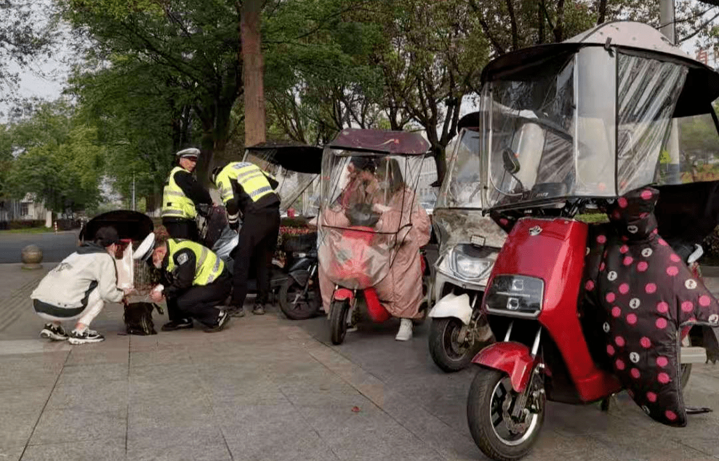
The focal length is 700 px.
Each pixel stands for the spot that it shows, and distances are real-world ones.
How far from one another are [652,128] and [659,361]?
1.37 m

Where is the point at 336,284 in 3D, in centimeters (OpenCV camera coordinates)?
(-21, 50, 647)

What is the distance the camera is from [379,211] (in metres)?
6.68

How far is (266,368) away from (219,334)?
164 centimetres

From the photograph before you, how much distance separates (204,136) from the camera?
787 inches

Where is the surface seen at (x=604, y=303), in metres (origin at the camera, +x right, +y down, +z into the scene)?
(1.29, 0.39, 3.67)

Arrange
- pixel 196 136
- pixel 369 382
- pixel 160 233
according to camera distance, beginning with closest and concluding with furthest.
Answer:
pixel 369 382
pixel 160 233
pixel 196 136

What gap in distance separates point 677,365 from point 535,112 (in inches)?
62.5

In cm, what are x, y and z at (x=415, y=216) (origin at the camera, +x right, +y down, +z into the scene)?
(55, -14, 676)

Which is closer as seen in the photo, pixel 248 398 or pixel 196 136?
pixel 248 398

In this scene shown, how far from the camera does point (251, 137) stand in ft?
37.1

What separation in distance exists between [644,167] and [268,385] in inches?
115

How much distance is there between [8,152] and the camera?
66188mm

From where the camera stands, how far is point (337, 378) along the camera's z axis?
209 inches

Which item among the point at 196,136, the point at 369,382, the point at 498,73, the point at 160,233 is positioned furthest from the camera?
the point at 196,136

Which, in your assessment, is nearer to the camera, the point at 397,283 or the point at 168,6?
the point at 397,283

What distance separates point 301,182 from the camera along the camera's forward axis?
31.3ft

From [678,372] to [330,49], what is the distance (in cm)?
1328

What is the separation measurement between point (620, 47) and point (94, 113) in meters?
17.5

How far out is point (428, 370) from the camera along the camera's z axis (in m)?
5.54

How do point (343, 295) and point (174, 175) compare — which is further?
point (174, 175)

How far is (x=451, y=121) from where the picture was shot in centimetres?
2527

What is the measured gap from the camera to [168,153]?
24.7 metres
